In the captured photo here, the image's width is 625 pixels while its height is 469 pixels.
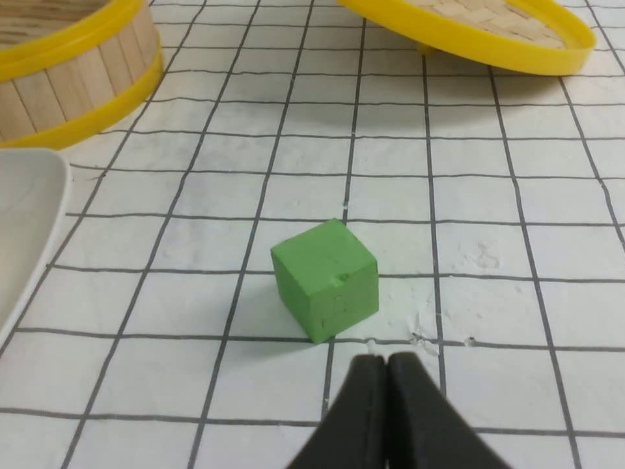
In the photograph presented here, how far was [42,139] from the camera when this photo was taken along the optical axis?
1.250 feet

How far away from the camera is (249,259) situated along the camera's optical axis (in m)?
0.31

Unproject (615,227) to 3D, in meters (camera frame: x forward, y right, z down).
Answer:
(0.307, 0.163, -0.004)

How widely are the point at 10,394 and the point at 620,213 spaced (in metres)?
0.31

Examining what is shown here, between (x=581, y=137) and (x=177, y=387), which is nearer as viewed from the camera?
(x=177, y=387)

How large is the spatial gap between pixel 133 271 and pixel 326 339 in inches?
4.32

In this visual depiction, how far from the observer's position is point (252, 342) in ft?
0.89

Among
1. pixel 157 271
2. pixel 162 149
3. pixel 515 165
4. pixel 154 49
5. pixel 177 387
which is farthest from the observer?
pixel 154 49

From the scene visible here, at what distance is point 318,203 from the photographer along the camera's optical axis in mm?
338

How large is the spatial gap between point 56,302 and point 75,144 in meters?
0.14

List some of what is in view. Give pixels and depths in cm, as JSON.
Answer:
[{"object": "green cube", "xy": [326, 278], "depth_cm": 24.5}]

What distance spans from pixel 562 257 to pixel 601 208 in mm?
48

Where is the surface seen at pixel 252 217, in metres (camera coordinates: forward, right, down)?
(0.333, -0.033, -0.009)

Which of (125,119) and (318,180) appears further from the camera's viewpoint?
(125,119)

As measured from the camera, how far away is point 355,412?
0.09 m

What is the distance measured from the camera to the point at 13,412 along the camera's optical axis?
0.25 meters

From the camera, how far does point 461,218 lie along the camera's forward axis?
320 millimetres

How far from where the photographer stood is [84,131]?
395mm
